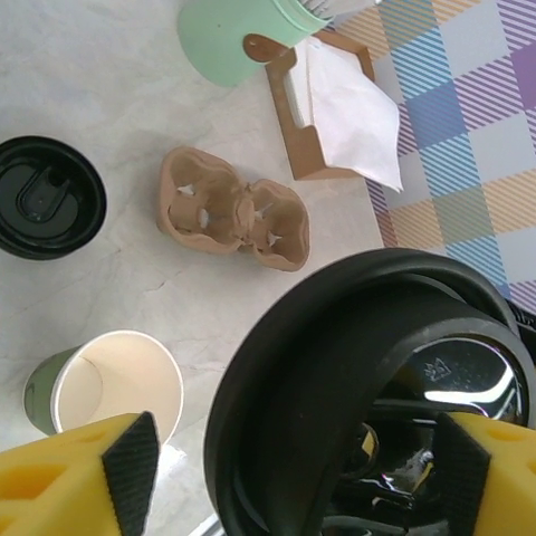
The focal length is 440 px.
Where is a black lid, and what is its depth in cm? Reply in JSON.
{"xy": [37, 198], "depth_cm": 33.6}
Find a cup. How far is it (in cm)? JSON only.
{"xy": [122, 373], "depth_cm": 35.8}
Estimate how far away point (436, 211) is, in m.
0.783
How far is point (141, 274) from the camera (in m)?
0.426
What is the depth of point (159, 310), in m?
0.434
